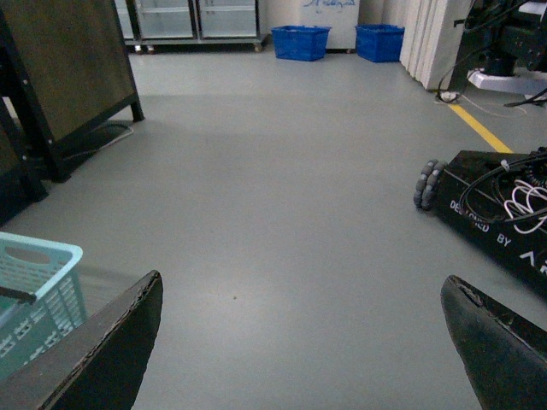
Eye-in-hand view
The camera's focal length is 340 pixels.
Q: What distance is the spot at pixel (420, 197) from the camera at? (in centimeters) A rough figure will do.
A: Approximately 100 centimeters
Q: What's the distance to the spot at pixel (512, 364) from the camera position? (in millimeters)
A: Approximately 74 millimeters
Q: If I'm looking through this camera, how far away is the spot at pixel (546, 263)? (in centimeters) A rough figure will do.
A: Approximately 68 centimeters
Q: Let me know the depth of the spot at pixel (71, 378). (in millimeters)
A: Approximately 62 millimeters
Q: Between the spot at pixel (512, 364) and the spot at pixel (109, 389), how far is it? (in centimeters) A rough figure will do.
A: Approximately 9 centimeters
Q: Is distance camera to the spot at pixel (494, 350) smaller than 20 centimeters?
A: Yes
